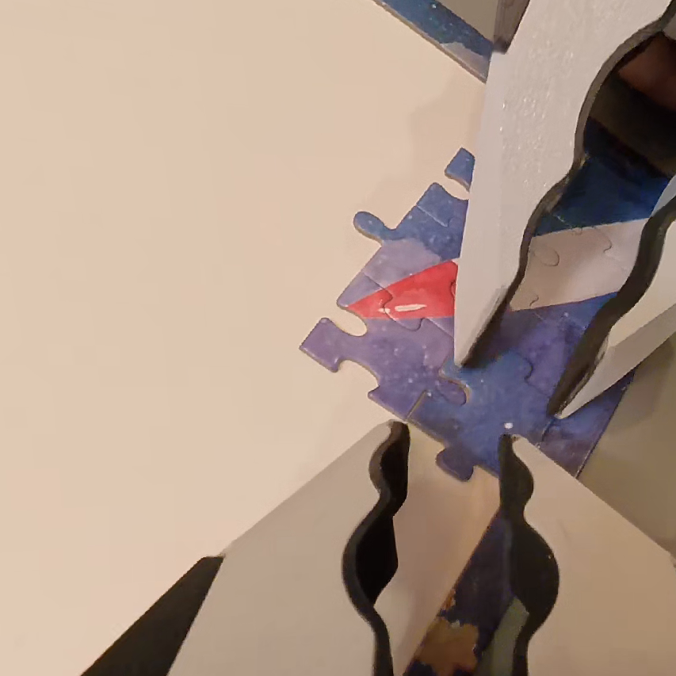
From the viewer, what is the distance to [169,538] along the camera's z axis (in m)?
0.141

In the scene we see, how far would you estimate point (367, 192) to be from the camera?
19.1cm

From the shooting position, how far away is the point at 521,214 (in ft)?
0.464

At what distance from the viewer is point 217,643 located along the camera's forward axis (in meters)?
0.078

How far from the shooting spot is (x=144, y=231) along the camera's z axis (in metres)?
0.177

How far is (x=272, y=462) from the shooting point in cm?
15.1
